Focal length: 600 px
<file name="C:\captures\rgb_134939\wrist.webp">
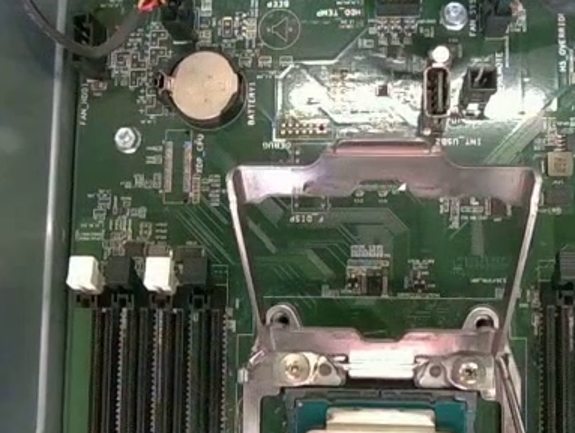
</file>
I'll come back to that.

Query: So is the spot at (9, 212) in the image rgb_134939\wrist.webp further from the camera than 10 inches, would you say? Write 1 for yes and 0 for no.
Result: 0
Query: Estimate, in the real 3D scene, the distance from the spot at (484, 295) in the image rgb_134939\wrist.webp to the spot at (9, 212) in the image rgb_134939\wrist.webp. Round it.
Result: The distance separating the spot at (484, 295) in the image rgb_134939\wrist.webp and the spot at (9, 212) in the image rgb_134939\wrist.webp is roughly 5 inches.
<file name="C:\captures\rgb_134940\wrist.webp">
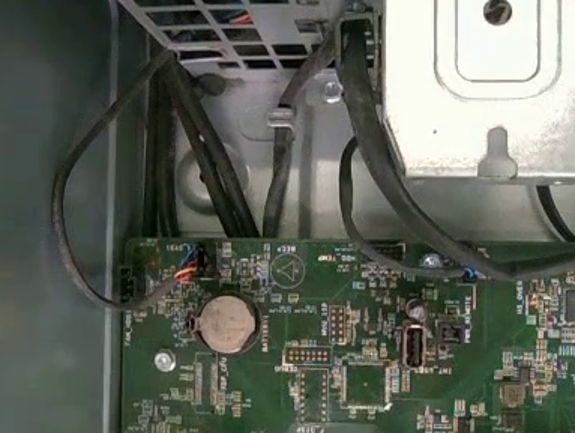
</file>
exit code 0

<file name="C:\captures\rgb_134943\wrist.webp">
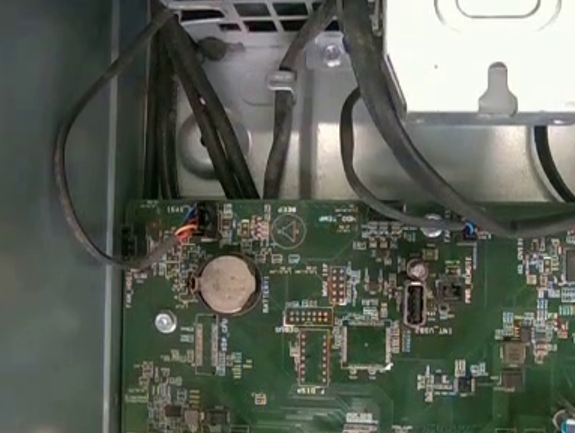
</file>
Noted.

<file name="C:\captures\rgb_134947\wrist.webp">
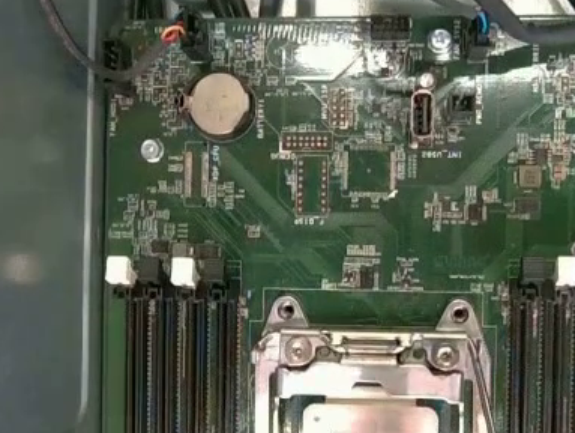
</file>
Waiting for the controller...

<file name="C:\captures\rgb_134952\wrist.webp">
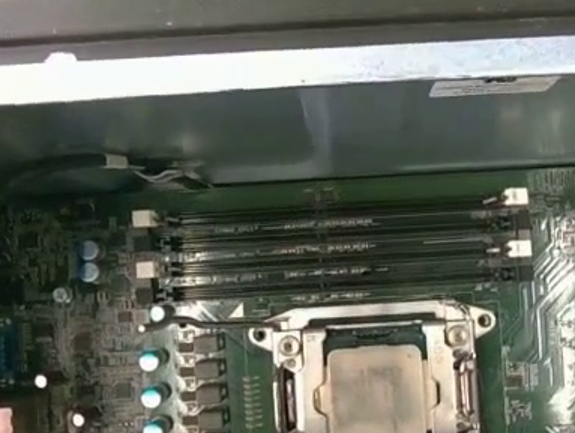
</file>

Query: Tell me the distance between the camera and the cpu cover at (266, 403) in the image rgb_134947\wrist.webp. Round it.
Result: In camera coordinates, the cpu cover at (266, 403) in the image rgb_134947\wrist.webp has a depth of 8 inches.
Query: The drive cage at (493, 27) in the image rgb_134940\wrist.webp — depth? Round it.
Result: The camera is separated from the drive cage at (493, 27) in the image rgb_134940\wrist.webp by 5 inches.
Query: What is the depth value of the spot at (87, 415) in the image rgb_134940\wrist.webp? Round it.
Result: Relative to the camera, the spot at (87, 415) in the image rgb_134940\wrist.webp sits at a depth of 8 inches.
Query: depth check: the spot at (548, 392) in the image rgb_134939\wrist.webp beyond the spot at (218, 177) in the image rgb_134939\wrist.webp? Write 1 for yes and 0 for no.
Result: 0
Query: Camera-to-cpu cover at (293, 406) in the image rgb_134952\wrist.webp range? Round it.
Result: Measured from the camera, the cpu cover at (293, 406) in the image rgb_134952\wrist.webp is 9 inches away.
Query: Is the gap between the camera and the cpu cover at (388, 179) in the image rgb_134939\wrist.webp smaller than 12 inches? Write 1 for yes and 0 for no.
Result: 1
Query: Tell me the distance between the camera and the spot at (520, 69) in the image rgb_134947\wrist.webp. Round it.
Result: The spot at (520, 69) in the image rgb_134947\wrist.webp sits 7 inches from the camera.
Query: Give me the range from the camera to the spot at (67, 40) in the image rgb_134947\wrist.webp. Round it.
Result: From the lens, the spot at (67, 40) in the image rgb_134947\wrist.webp is about 7 inches away.
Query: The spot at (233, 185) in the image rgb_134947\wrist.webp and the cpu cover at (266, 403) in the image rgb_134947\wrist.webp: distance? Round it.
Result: The segment joining the spot at (233, 185) in the image rgb_134947\wrist.webp and the cpu cover at (266, 403) in the image rgb_134947\wrist.webp has a length of 3 inches.
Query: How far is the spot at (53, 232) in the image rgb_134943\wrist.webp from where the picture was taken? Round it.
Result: The range from the camera to the spot at (53, 232) in the image rgb_134943\wrist.webp is 7 inches.
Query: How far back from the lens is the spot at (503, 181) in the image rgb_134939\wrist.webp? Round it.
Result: The scene depth at the spot at (503, 181) in the image rgb_134939\wrist.webp is 6 inches.
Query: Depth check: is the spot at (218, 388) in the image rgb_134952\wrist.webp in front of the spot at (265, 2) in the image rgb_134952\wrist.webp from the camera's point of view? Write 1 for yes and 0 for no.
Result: 0
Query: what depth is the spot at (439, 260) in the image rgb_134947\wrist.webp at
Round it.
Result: The camera is separated from the spot at (439, 260) in the image rgb_134947\wrist.webp by 7 inches.
